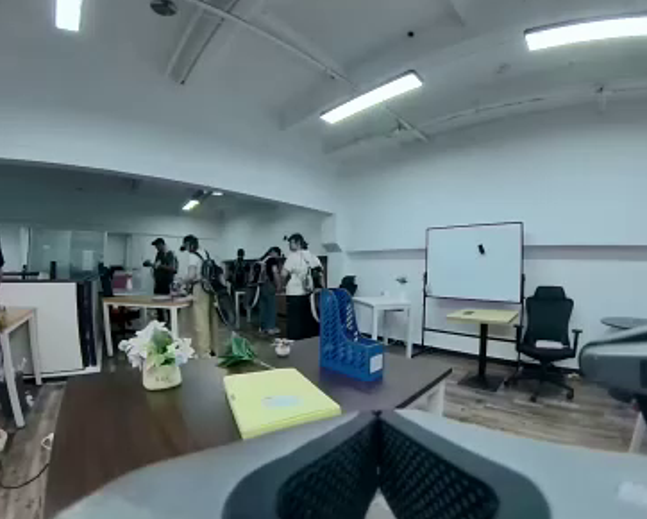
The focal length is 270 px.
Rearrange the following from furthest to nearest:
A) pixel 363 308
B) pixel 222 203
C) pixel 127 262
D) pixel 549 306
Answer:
pixel 222 203
pixel 127 262
pixel 363 308
pixel 549 306

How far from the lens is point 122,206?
17.073 feet

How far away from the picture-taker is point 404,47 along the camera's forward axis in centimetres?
220.6

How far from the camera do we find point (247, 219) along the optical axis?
645.4cm

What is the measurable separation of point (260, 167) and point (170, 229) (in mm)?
3447

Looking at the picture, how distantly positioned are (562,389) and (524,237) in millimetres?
1669

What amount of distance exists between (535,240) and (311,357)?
8.985ft

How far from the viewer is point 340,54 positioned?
2549 millimetres

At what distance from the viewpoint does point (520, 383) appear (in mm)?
2075

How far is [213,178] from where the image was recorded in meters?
3.247

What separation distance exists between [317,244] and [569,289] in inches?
159.18

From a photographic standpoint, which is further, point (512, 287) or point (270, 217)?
point (270, 217)

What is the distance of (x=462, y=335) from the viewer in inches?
117.27

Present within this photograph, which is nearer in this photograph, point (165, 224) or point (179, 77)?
point (179, 77)

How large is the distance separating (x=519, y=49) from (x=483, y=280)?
243.0 cm

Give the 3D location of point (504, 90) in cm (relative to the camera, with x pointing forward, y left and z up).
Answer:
(225.3, -187.2, 188.4)

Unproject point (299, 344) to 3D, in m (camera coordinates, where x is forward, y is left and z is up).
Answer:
(1.318, 0.127, -0.423)

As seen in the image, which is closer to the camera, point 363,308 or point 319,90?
point 319,90

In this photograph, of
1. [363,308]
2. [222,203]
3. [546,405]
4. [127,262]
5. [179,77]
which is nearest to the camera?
[546,405]

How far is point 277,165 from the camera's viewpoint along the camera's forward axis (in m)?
3.827

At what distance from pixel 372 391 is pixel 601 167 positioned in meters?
3.213

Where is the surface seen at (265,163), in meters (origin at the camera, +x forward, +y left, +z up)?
(3.697, 0.825, 1.327)

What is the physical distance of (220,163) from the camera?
129.78 inches
